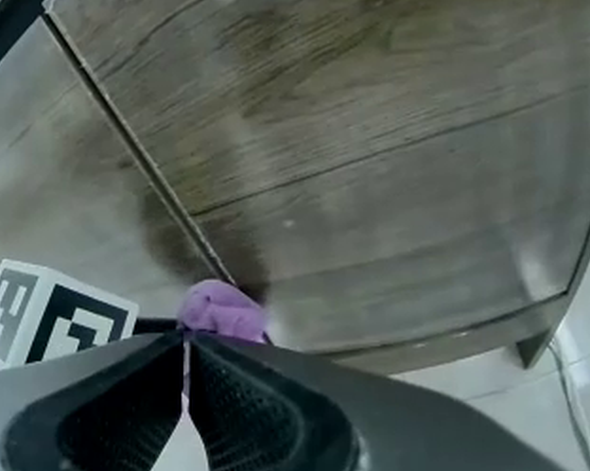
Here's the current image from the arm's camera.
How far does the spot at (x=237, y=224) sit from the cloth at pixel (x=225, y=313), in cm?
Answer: approx. 8.2 cm
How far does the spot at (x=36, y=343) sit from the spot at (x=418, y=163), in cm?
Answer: approx. 25.8 cm
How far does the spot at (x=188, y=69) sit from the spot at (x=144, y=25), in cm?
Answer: approx. 3.9 cm
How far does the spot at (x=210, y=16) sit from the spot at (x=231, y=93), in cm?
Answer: approx. 4.9 cm
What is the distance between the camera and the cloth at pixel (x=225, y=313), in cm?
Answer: approx. 25.1 cm
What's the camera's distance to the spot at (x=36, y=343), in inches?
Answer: approx. 4.1 in
